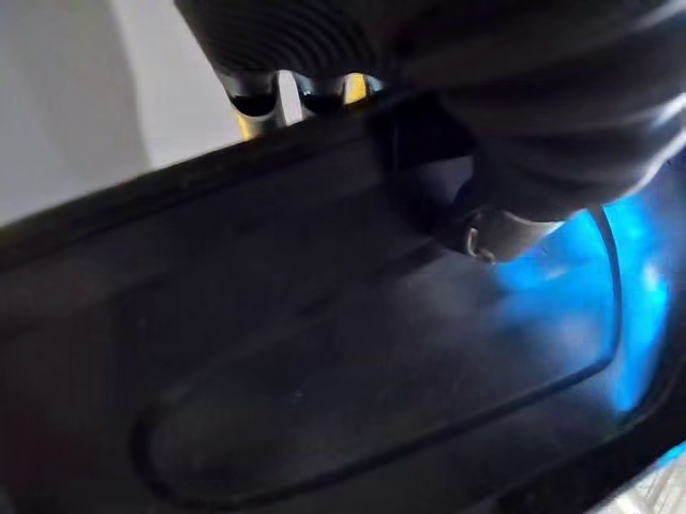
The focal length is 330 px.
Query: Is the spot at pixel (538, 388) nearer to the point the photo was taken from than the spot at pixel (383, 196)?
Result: No.
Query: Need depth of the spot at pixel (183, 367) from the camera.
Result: Approx. 9.3 cm.
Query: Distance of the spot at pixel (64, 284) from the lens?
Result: Approx. 8.2 cm.
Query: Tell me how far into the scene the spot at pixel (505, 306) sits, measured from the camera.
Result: Approx. 11.8 cm.
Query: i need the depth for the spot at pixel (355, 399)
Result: Approx. 10.8 cm.
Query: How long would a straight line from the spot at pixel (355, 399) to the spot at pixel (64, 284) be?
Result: Approx. 8.5 cm.
